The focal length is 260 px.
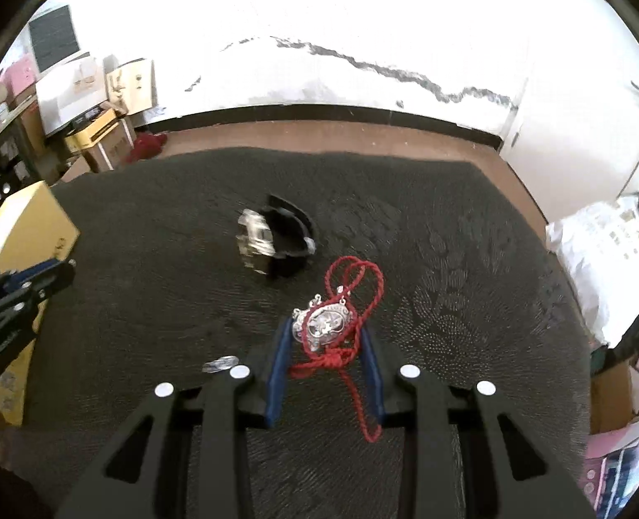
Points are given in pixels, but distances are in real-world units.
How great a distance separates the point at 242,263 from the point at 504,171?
1619 millimetres

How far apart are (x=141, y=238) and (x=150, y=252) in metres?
0.032

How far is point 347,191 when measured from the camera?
28.5 centimetres

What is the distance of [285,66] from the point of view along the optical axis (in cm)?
107.7

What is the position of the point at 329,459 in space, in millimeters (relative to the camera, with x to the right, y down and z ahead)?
(6, 135, 134)

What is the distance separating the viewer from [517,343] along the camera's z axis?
6.95 inches

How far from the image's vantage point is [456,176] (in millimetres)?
320

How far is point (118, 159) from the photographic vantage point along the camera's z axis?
1044 millimetres

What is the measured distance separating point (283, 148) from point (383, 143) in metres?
0.520

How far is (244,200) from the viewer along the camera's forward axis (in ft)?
0.897

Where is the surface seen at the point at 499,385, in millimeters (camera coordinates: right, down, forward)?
(153, 107, 156)

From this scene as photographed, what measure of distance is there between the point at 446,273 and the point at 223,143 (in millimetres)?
1344

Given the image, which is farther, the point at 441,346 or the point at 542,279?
the point at 542,279

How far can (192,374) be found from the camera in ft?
0.540

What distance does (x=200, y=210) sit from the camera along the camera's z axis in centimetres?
26.5

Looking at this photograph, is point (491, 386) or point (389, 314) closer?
point (491, 386)

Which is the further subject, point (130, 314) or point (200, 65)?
point (200, 65)

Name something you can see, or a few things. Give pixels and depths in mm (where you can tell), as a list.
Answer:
- white bag [607, 255]
- yellow box [30, 231]
- watch [275, 247]: 193 mm
- red cord [358, 280]
- pendant [324, 326]: 119 mm
- small silver charm [219, 363]
